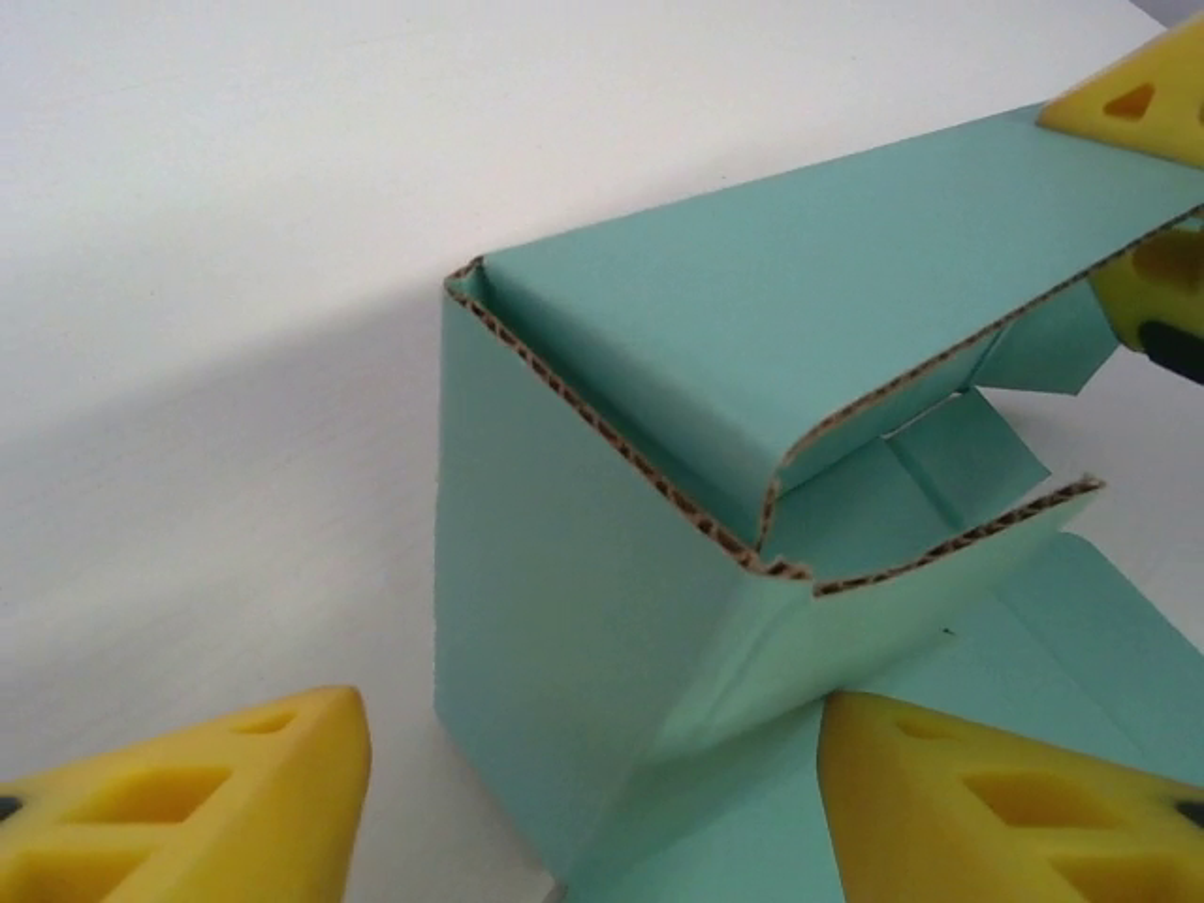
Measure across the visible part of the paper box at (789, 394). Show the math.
Actual size ≈ 12.7 cm
Edges: (436, 621), (1155, 160)
Size in the image = sqrt((1155 - 436)^2 + (621 - 160)^2) = 854 px
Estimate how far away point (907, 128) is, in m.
0.328
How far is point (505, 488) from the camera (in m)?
0.079
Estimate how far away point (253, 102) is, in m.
0.215
